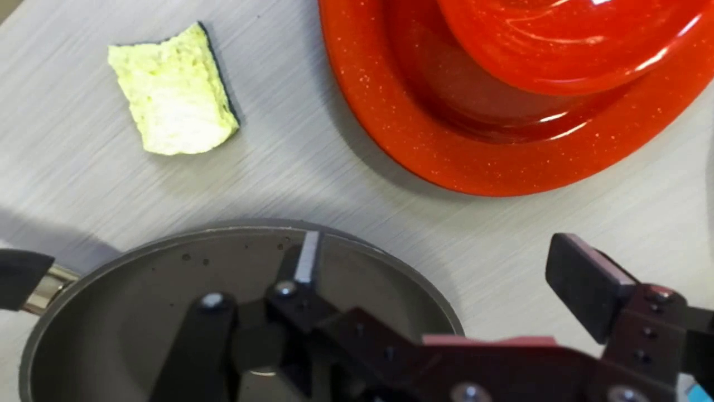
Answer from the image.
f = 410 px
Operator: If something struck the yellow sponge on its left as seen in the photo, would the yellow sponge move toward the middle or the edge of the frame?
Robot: the middle
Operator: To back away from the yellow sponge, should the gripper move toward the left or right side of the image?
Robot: right
